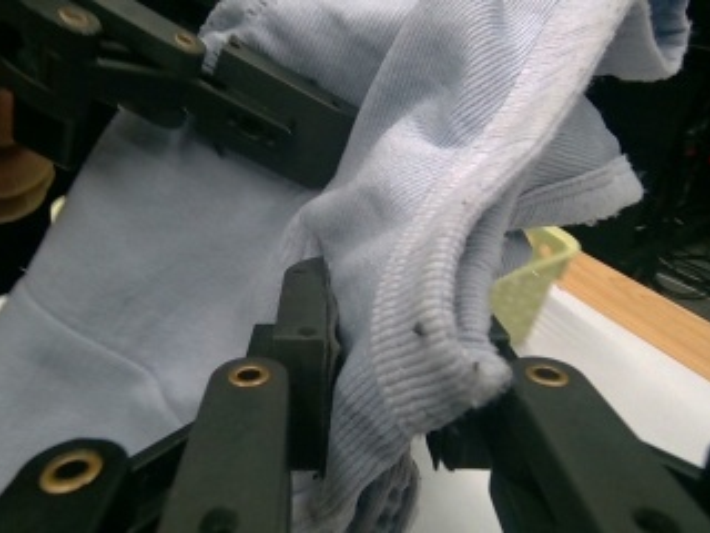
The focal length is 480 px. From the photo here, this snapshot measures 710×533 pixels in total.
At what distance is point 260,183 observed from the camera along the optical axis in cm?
10.9

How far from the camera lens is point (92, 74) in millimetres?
93

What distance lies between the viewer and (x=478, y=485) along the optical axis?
10.35 inches

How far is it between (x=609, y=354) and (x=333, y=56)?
331mm

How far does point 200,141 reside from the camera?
0.11 meters

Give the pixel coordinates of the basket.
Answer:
[535,267]

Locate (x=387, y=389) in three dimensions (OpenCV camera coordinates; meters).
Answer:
(0.005, 0.019, 0.074)

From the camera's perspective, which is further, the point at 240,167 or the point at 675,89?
the point at 675,89

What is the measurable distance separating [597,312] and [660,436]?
11.4cm

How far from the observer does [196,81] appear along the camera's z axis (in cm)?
10.7

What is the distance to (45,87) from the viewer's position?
9.3 centimetres

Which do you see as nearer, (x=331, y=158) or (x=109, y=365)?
(x=331, y=158)

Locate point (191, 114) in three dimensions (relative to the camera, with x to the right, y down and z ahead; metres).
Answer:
(-0.039, -0.036, 0.112)

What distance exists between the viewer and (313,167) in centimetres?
10.3

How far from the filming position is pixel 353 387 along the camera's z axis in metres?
0.08

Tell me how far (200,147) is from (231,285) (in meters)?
0.03

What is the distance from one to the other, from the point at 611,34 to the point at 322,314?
0.213 ft

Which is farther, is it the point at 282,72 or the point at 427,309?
the point at 282,72
